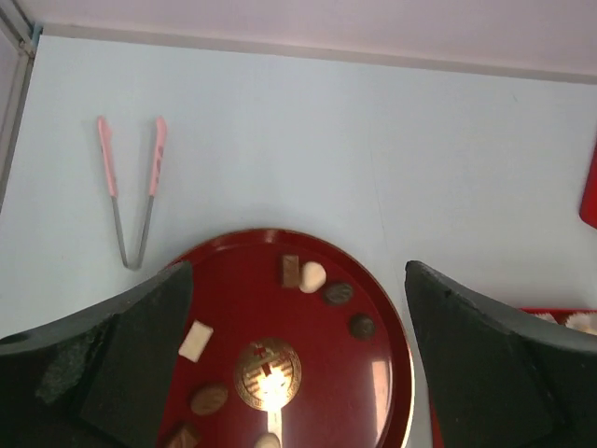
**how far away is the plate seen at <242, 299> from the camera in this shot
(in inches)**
15.6

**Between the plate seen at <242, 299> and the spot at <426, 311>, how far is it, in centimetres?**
29.8

